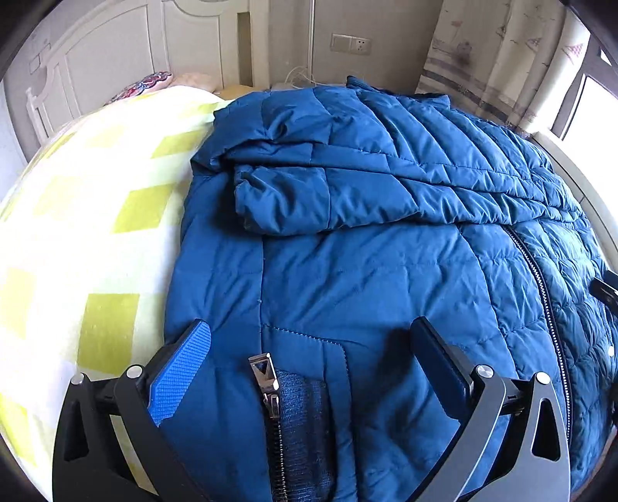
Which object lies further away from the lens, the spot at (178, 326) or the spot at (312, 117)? The spot at (312, 117)
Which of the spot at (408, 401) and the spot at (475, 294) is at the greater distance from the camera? The spot at (475, 294)
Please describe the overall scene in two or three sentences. A blue quilted garment with zips lies on a bed covered with yellow and white checked bedding. A white headboard, a patterned curtain and part of a window are visible in the background. Dark gripper fingers extend into the view from the lower part of the photo.
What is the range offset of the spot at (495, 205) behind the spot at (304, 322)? 1.6 in
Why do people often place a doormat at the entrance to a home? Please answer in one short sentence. It allows people to wipe dirt and moisture from their shoes before entering.
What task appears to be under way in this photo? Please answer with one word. Folding
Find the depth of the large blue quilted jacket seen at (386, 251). 5.1 in
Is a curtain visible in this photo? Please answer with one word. Yes
